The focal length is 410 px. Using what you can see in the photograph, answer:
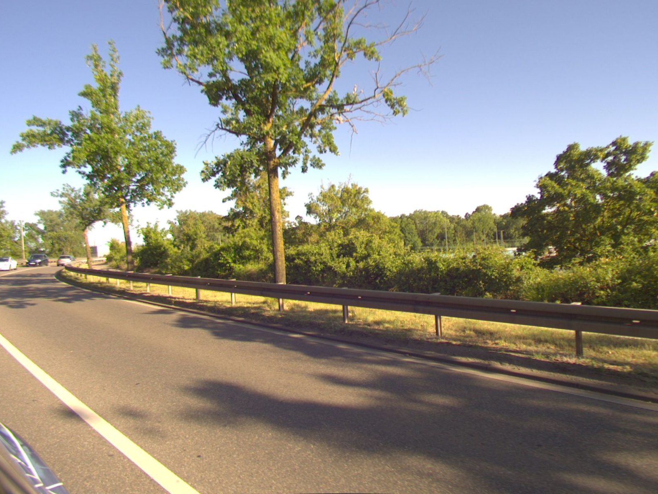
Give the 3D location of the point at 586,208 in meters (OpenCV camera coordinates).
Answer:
(9.18, -1.33, 14.23)

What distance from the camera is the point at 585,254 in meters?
14.8

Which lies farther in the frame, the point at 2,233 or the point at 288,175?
the point at 2,233

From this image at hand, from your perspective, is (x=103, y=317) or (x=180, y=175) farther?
(x=180, y=175)

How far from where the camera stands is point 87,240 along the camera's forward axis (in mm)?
27611

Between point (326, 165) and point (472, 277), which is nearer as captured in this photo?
point (472, 277)

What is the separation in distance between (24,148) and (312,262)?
13250 mm

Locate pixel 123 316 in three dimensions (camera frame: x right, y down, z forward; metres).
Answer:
(-5.05, 1.67, 10.32)

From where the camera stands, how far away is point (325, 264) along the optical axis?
45.2ft

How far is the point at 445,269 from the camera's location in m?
10.5

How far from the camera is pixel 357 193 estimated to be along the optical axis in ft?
55.4

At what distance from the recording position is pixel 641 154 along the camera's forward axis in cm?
1337

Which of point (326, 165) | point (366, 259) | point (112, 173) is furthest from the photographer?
point (112, 173)

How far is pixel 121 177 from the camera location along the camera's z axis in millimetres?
16857

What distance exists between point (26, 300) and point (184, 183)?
8046 millimetres

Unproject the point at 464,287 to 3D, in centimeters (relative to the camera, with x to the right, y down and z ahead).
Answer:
(334, 98, 999)

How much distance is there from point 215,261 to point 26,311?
8.55 metres

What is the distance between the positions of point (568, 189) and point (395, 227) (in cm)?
670

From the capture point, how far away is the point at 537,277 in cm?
910

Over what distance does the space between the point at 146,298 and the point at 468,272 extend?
984 centimetres

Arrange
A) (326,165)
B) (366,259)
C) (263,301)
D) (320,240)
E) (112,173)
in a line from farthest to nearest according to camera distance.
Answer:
(112,173), (320,240), (366,259), (326,165), (263,301)

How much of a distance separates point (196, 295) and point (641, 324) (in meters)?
12.0

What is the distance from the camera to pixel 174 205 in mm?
19918
